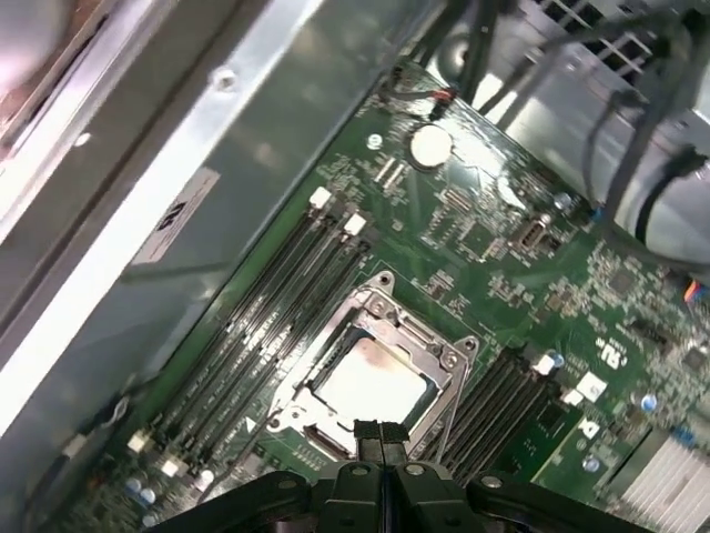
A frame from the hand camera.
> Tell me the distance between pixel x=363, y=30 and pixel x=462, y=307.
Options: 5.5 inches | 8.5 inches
5.5 inches
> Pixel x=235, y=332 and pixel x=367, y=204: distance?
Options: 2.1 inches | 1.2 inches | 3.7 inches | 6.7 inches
3.7 inches
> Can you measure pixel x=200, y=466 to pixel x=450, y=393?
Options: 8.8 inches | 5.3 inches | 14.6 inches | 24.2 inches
5.3 inches
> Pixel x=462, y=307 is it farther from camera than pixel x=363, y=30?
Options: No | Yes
Yes
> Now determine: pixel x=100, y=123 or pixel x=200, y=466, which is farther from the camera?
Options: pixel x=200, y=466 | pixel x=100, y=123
pixel x=200, y=466
